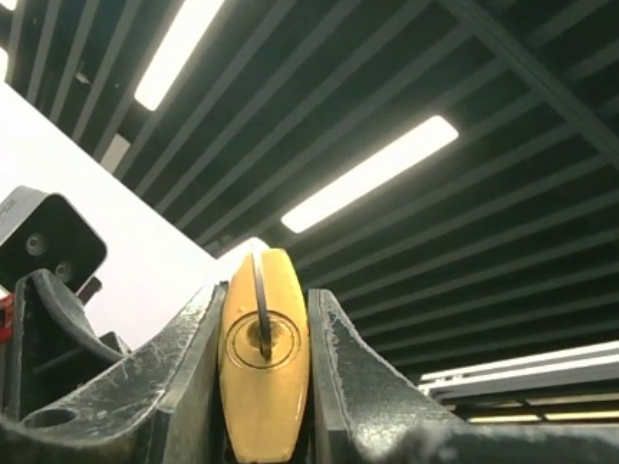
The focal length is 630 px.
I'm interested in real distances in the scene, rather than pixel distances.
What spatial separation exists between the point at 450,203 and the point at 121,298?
1908mm

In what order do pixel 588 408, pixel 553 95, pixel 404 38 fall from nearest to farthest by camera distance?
pixel 553 95 < pixel 404 38 < pixel 588 408

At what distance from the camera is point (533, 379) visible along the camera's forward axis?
83.1 centimetres

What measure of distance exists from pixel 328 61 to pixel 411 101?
0.372 metres

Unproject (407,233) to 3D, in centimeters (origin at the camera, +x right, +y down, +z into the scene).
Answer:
(43.1, 0.6, 279.5)

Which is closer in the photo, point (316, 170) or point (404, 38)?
point (404, 38)

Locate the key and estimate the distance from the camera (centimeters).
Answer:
(260, 308), 10.6 centimeters

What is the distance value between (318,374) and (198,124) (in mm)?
3032

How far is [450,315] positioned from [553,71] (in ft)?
4.904

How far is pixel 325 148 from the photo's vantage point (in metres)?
2.724

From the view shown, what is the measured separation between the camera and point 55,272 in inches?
9.73

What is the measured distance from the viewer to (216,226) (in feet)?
11.303

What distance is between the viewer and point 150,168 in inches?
134.44

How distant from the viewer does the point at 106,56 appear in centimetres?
305.4

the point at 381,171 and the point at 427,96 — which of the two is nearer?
the point at 427,96

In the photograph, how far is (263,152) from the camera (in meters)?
2.916

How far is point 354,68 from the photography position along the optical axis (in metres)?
2.384

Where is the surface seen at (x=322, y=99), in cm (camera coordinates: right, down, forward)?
(5.0, -54.1, 255.4)
